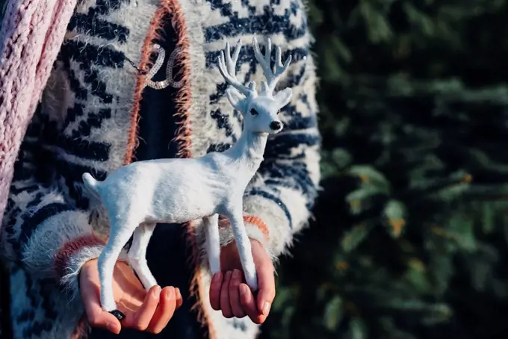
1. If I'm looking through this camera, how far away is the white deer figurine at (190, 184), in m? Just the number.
1.068
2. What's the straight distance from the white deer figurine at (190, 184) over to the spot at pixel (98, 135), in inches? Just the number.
8.8
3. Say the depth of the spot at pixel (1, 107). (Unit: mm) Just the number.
1179
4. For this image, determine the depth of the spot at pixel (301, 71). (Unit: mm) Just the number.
1378
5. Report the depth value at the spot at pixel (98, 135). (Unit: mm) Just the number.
1245
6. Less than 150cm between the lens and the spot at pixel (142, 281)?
Yes.
